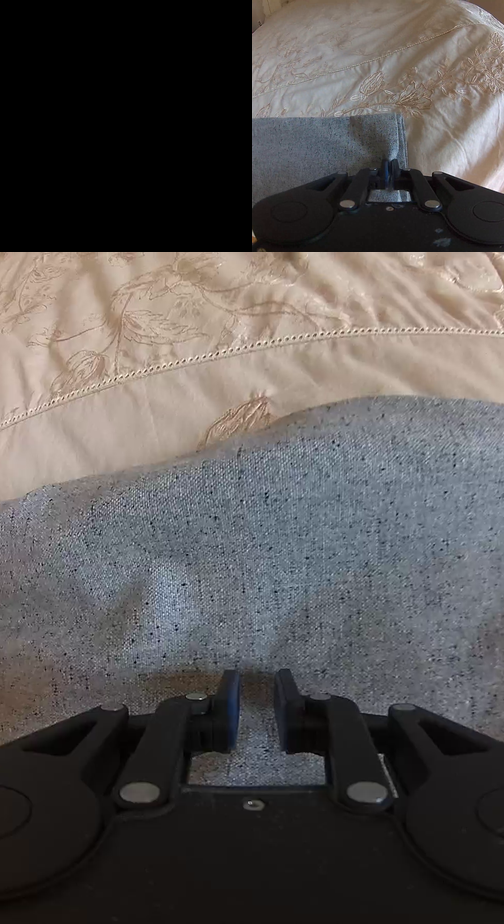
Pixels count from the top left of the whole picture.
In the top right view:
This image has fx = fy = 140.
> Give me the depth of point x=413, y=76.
about 27.2 centimetres
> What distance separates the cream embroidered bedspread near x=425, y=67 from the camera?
about 26.7 centimetres
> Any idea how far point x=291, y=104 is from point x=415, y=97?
about 27.7 centimetres
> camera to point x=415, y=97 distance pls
about 25.2 centimetres
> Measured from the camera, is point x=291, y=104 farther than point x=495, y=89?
yes
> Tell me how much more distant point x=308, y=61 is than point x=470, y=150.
about 15.8 centimetres
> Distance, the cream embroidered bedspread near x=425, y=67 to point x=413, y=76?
about 3.2 centimetres
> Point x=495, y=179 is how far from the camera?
about 18.8 centimetres
